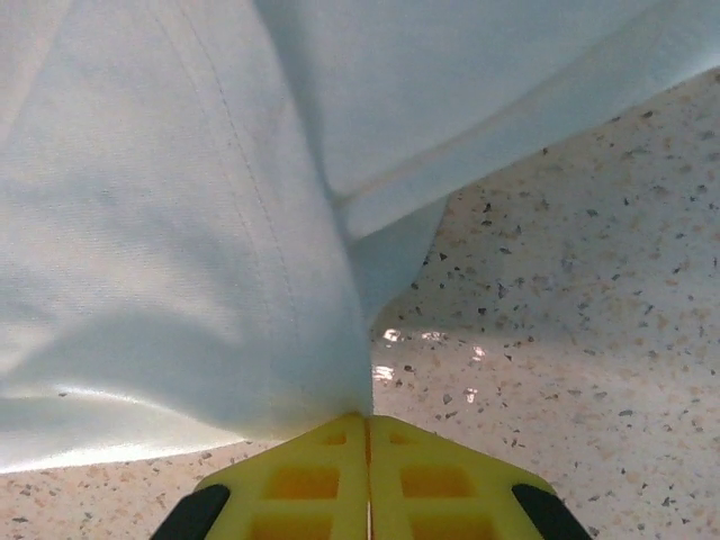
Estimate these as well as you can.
Along the camera's viewing axis, the spot at pixel <457, 225> is 105 mm out.
Along the camera's viewing axis, the spot at pixel <488, 332> is 114 mm out.
Along the camera's viewing axis, the spot at pixel <389, 132> is 94 mm out.
Along the camera's viewing axis, the spot at pixel <270, 336> is 104 mm out.
Along the camera's viewing axis, the spot at pixel <280, 35> is 89 mm out.
Along the camera's viewing axis, the spot at pixel <664, 142> is 94 mm out.
Along the camera's viewing axis, the spot at pixel <489, 480> is 64 mm out.
Between the spot at pixel <270, 336> and the spot at pixel <489, 480>, the distance is 59 mm.
